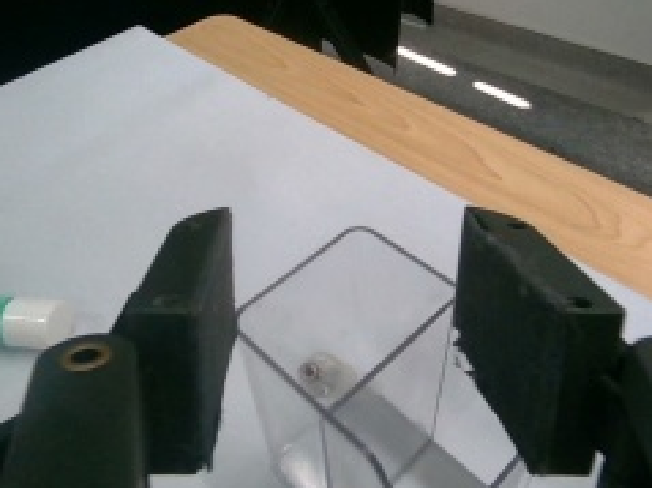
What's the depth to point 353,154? approximately 40.3 cm
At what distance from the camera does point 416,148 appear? approximately 43.6 cm
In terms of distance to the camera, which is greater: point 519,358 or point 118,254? point 118,254
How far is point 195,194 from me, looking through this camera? approximately 38.2 cm
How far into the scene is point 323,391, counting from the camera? approximately 23.0 cm
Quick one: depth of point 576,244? approximately 36.1 cm
